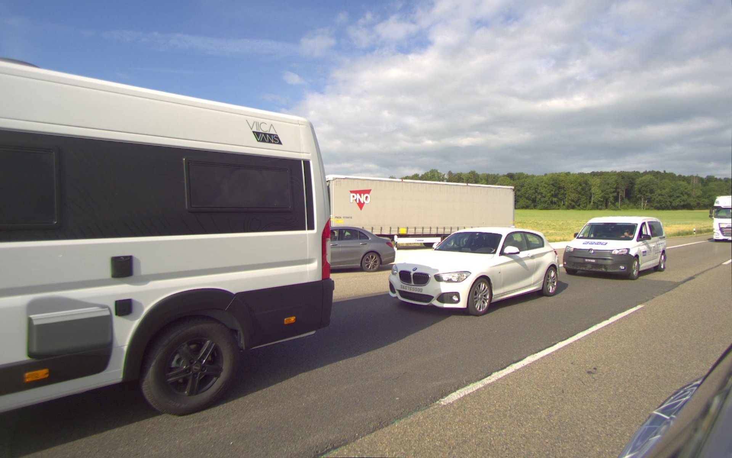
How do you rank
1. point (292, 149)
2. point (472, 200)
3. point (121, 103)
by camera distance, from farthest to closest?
point (472, 200) > point (292, 149) > point (121, 103)

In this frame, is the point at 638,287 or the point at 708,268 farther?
the point at 708,268

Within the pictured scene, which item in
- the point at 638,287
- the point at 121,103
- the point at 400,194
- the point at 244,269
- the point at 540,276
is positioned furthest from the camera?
the point at 400,194

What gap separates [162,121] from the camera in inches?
115

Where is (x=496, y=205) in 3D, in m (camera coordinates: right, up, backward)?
(9.10, 1.21, -25.46)

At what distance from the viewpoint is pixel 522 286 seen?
7103 mm

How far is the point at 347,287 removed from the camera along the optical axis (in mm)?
8852

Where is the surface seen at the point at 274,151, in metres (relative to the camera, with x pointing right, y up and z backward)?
(-0.80, 0.65, -3.48)

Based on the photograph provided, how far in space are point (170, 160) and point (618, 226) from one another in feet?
45.9

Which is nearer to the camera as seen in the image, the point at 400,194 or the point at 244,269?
the point at 244,269

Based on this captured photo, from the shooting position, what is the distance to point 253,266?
3.27m

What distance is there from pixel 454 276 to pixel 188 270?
14.1 ft

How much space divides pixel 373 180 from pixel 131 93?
18.9m

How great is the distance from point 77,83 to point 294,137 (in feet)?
5.51

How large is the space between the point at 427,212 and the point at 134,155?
69.2ft

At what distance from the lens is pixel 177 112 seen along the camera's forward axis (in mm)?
2970

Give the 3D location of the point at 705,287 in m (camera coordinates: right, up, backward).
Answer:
(7.99, -1.41, -8.77)

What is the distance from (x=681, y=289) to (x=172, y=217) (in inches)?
417

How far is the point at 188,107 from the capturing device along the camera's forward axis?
3042 mm

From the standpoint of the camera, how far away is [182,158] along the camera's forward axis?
2.95 meters

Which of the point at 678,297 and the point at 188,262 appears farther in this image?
the point at 678,297

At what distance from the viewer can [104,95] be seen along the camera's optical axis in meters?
2.67

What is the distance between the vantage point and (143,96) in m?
2.85
